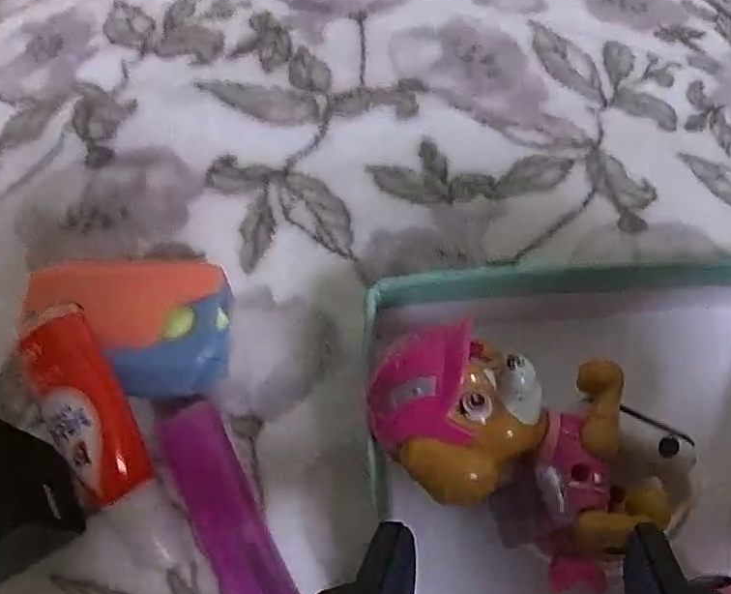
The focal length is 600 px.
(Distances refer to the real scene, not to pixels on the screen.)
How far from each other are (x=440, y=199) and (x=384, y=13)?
113 millimetres

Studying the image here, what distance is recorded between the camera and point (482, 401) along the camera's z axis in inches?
4.98

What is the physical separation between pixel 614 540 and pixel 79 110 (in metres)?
0.253

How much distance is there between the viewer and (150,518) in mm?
159

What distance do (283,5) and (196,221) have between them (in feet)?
0.416

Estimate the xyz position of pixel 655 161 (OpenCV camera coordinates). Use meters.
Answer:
(0.121, -0.062, 0.230)

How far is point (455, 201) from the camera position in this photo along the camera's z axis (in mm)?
212

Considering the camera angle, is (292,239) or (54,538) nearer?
(54,538)

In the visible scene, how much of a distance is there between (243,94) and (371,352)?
134mm

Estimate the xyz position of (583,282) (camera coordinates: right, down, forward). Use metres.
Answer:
(0.066, -0.005, 0.172)

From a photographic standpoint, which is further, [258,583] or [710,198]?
[710,198]

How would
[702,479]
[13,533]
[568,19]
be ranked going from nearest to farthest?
1. [13,533]
2. [702,479]
3. [568,19]

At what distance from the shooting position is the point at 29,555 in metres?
0.142

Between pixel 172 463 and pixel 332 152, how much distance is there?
0.123 metres

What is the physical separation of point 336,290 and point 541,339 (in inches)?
2.68

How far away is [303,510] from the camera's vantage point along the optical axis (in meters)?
0.162

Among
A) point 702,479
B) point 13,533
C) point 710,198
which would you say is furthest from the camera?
point 710,198

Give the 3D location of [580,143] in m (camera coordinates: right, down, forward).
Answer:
(0.086, -0.066, 0.230)

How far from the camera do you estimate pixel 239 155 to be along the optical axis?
0.713 ft

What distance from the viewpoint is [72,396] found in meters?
0.141

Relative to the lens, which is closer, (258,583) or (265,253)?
(258,583)

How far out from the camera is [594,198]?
0.217 meters

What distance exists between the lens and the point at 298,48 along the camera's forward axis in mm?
246
